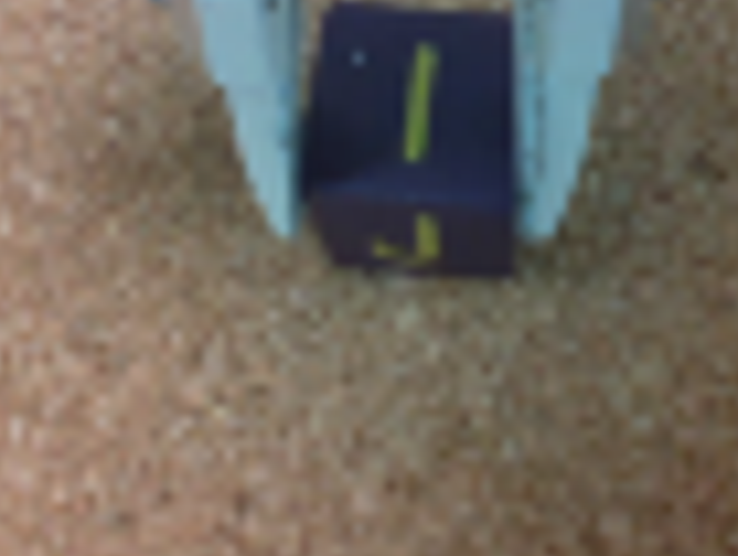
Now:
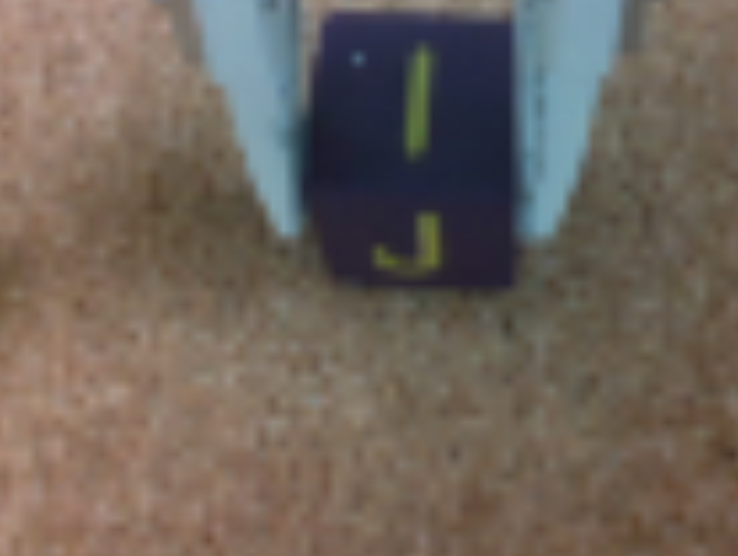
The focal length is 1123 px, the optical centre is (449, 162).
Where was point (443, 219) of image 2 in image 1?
moved
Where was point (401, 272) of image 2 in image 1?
moved
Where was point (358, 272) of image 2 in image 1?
moved
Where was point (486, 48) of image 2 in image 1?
moved
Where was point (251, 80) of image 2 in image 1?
moved
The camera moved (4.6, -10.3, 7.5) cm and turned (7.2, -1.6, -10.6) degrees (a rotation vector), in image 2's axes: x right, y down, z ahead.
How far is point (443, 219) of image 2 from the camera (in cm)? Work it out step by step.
Match in image 1: it moved, so can't triangulate
Depth ≈ 18.0 cm
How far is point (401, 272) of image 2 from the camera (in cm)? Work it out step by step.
Match in image 1: it moved, so can't triangulate
Depth ≈ 19.4 cm
